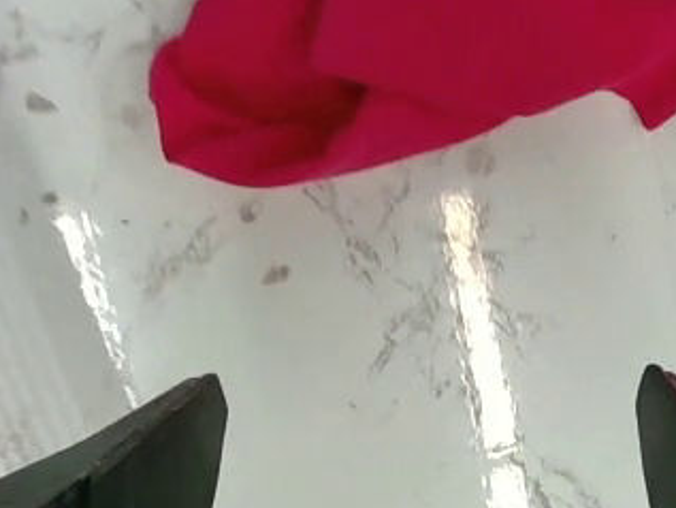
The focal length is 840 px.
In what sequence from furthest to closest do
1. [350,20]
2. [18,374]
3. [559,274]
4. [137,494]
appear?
[559,274] > [18,374] > [350,20] > [137,494]

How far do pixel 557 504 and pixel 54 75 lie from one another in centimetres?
26.4

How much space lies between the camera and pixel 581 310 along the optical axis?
34.6 centimetres

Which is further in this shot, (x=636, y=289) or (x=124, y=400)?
(x=636, y=289)

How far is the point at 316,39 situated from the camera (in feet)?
0.954

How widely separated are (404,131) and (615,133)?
0.095 meters

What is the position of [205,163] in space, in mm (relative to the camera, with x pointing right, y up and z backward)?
(-45, 31, -299)

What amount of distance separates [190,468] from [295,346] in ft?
0.663

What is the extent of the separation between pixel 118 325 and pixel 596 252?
0.194 m

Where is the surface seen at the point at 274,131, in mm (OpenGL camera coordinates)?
(-22, 44, -306)

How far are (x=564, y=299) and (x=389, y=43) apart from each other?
130 mm

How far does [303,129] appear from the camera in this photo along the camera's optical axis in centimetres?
31.0

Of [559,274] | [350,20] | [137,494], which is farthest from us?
[559,274]

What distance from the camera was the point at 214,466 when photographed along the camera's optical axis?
14.4 centimetres

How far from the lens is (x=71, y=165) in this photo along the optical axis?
0.319m

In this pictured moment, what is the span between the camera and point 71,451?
11.1 centimetres

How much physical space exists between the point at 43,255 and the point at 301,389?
10.8cm

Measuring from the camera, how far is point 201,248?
0.326 m

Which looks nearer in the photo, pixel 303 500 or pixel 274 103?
pixel 274 103

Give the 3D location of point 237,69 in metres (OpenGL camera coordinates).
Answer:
(-0.034, 0.064, -0.302)

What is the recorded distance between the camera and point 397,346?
0.338 metres

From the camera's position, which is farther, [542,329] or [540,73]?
[542,329]

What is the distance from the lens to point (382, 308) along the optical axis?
336 millimetres
